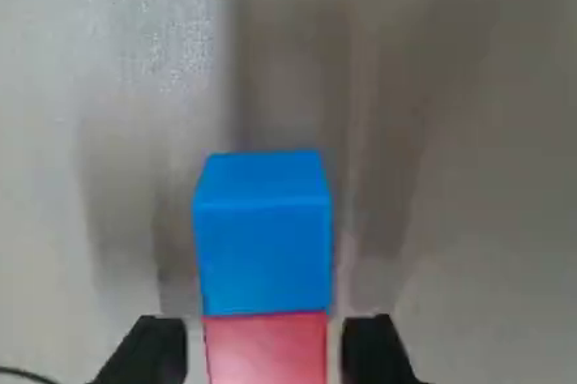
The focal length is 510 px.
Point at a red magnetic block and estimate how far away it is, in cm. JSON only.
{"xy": [265, 358], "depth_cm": 13.5}
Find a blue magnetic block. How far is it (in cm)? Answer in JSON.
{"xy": [263, 231], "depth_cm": 12.3}
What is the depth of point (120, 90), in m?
0.15
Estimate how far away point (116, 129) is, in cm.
15.0
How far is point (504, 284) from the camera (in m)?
0.18
